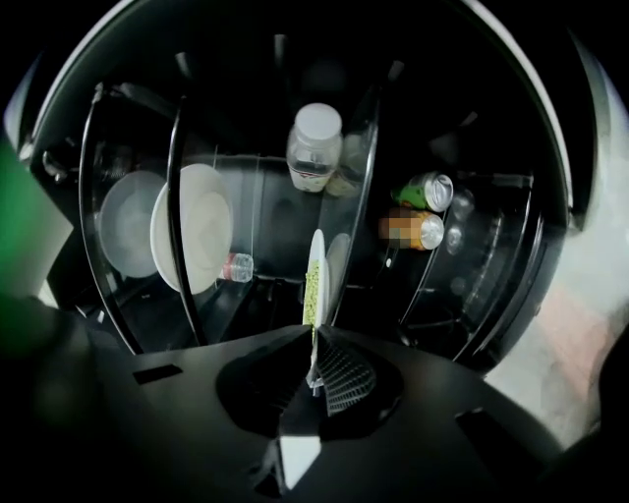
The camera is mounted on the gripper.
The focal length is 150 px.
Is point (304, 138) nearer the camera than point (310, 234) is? yep
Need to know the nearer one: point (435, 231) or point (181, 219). point (181, 219)
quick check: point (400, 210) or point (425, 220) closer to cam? point (425, 220)
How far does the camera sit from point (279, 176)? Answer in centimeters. 28cm
